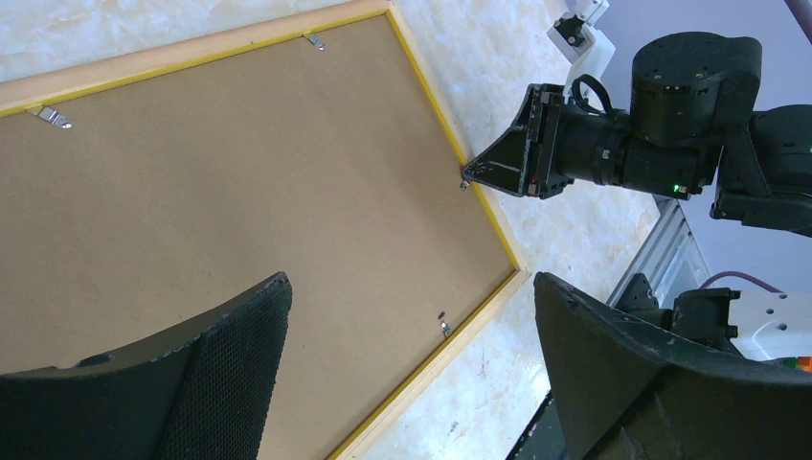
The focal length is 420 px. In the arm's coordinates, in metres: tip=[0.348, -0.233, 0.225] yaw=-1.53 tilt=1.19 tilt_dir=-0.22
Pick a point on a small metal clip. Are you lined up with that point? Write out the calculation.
Small metal clip: pixel (43, 112)
Spot straight below the gripper: (265, 309)
Error right in the picture: about -0.149 m
Error up in the picture: about 0.115 m
Picture right, in the arm's axes = (cos(yaw), sin(yaw)) = (cos(-1.53), sin(-1.53)) = (0.041, -0.999)
Picture up, in the arm's axes = (-sin(yaw), cos(yaw)) = (0.999, 0.041)
Move = error right * picture right + error up * picture up = -0.149 * (0.041, -0.999) + 0.115 * (0.999, 0.041) = (0.109, 0.154) m
New position = tip + move = (0.348, -0.233) + (0.109, 0.154) = (0.457, -0.079) m
Distance to move = sqrt(0.109^2 + 0.154^2) = 0.189 m
Lined up (within 0.02 m)? 0.189 >= 0.02, so no
